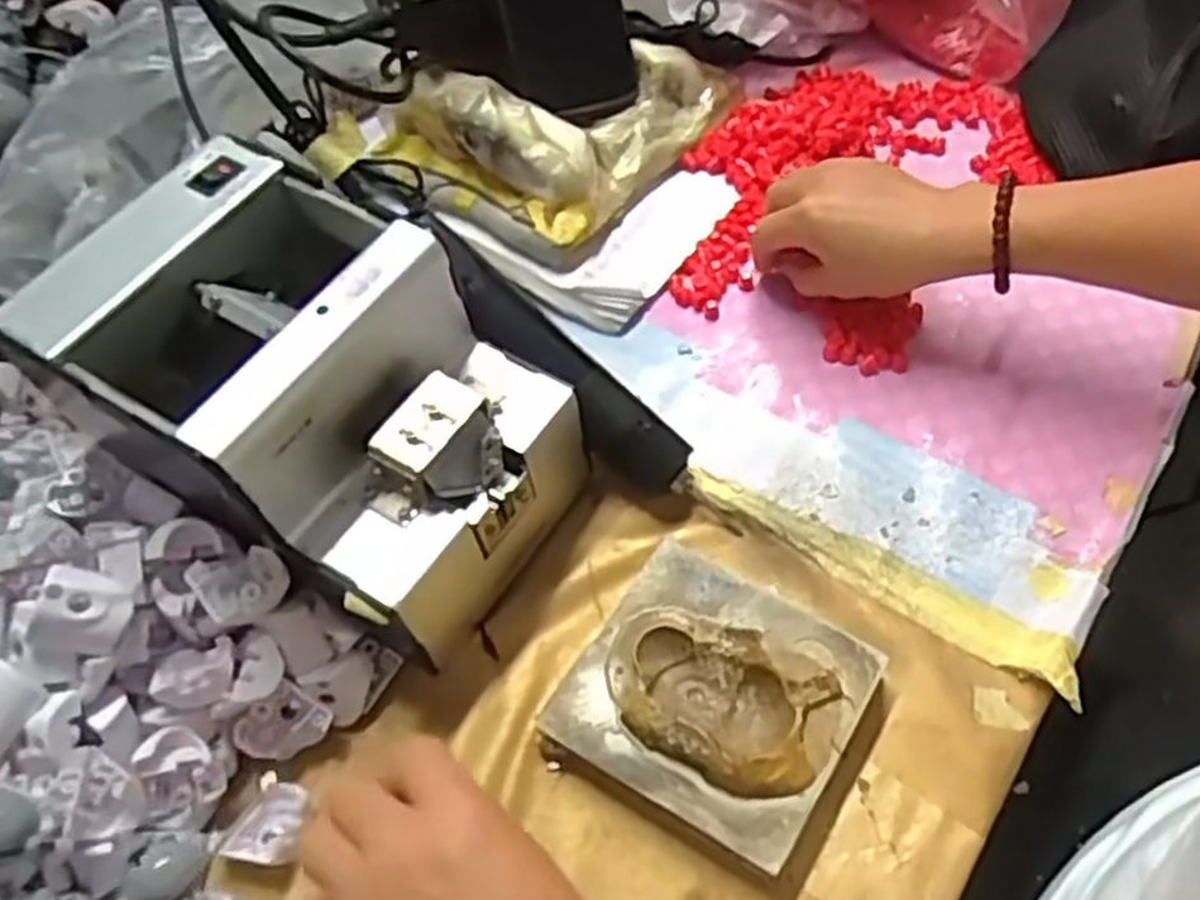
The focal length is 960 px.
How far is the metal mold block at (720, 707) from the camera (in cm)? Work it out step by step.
Opposite edges: (596, 634), (850, 787)
True size ≈ 12.6 cm
Size in pixels = √((850 − 596)² + (787 − 634)²) = 297 px
Depth = focal length × true size ÷ size in pixels = 960 × 12.6 ÷ 297 = 40.7 cm
